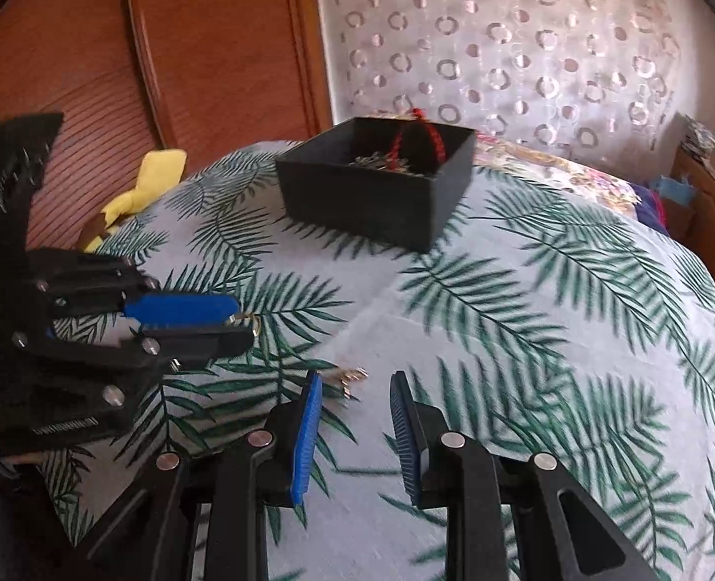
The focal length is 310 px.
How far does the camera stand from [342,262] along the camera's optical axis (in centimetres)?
20.7

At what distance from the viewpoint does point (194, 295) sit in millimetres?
134

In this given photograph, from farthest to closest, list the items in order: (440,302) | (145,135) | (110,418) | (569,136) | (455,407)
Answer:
(569,136) → (145,135) → (440,302) → (455,407) → (110,418)

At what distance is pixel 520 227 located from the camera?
21.8 cm

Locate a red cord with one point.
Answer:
(438, 145)

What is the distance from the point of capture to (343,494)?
0.106m

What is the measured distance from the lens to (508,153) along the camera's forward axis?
104.8 centimetres

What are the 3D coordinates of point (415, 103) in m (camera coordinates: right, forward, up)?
(0.394, 1.796, 1.276)

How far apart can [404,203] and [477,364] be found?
4.11 inches

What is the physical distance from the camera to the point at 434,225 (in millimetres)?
190

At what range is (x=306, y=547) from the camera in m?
0.090

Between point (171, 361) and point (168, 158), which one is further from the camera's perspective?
point (168, 158)

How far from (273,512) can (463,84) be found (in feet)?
7.008

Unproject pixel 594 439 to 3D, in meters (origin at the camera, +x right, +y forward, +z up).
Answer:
(0.114, 0.102, -0.070)

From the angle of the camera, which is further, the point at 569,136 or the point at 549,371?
the point at 569,136

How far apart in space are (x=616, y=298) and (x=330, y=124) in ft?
7.780

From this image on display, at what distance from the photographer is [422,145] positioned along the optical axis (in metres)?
0.265

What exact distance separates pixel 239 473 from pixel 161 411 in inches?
4.52
